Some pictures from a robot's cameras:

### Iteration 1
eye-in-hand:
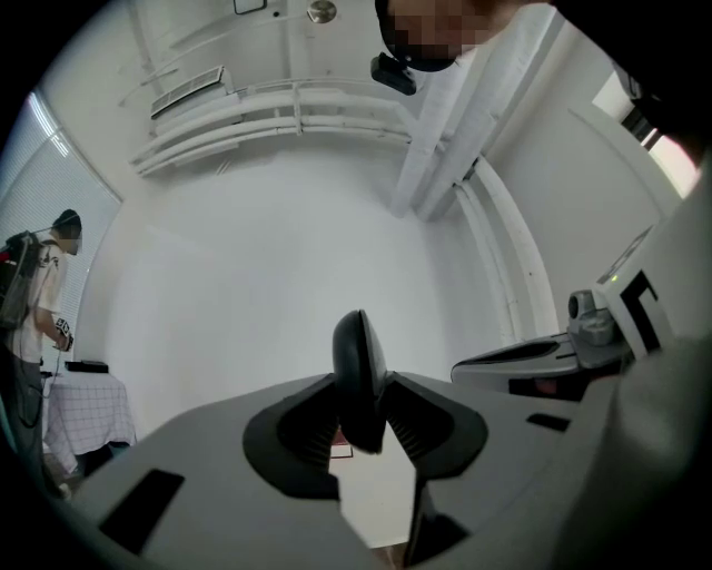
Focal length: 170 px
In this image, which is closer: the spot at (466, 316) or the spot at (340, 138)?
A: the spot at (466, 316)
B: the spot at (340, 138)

A

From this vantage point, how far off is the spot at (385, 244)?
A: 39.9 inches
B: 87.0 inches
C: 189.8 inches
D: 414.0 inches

A

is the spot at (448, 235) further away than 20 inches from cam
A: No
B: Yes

B


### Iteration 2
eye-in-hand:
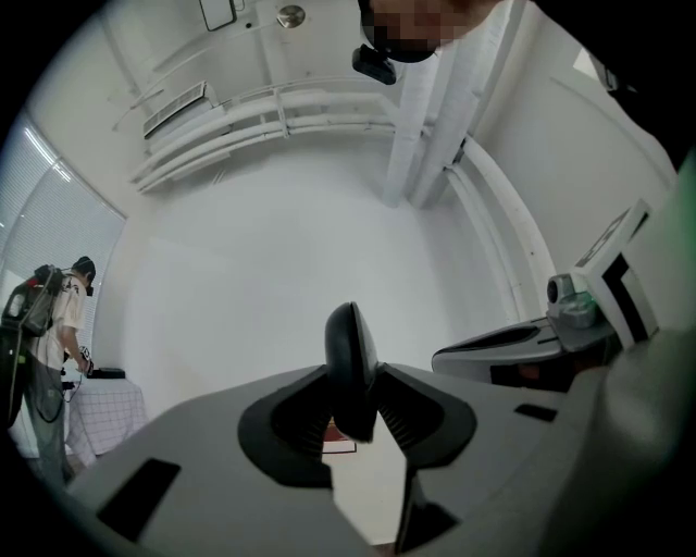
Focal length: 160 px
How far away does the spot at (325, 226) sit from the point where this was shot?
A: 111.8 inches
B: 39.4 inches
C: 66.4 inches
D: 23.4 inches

B

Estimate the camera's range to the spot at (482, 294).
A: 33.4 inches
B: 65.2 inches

A

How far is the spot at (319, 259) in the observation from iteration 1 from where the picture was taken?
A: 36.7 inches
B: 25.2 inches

A

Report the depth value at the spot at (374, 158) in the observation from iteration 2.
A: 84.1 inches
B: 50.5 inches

B


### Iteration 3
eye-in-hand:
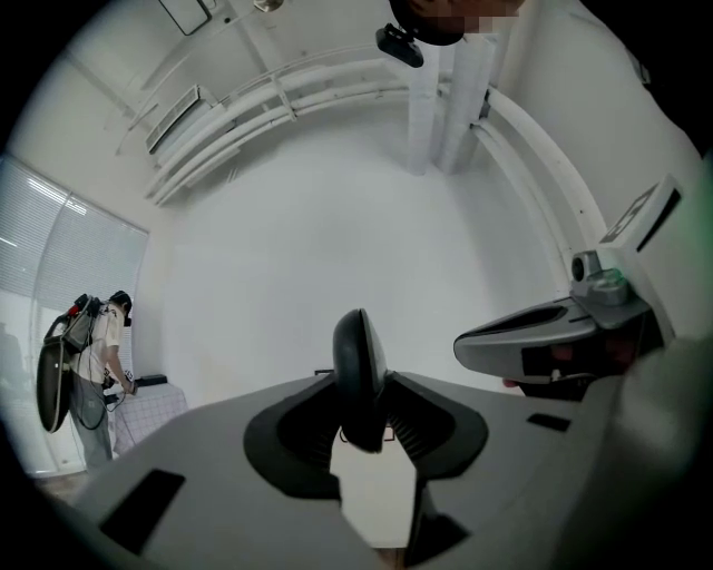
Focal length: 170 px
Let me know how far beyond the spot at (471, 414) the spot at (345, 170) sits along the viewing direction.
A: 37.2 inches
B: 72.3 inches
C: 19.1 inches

A


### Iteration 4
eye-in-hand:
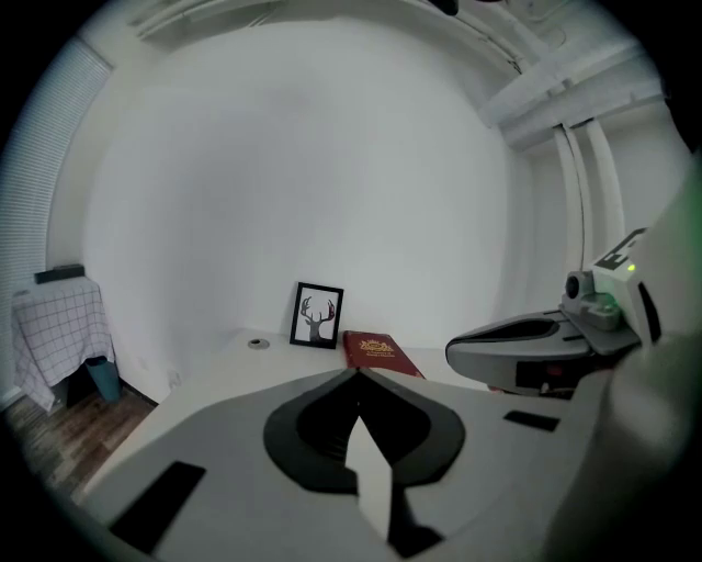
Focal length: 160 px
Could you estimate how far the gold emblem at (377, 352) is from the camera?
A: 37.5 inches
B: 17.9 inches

B

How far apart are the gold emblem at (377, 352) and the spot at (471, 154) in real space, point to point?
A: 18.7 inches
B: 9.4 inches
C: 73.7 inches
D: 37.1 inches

D

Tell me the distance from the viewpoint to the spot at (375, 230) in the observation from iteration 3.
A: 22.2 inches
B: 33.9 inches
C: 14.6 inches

B

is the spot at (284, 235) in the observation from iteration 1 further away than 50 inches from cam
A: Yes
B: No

B

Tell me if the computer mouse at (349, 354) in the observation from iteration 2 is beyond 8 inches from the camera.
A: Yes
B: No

B

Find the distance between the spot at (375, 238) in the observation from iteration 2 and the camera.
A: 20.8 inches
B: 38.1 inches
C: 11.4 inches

B

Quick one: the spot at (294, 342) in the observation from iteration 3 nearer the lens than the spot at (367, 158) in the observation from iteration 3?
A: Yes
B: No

A

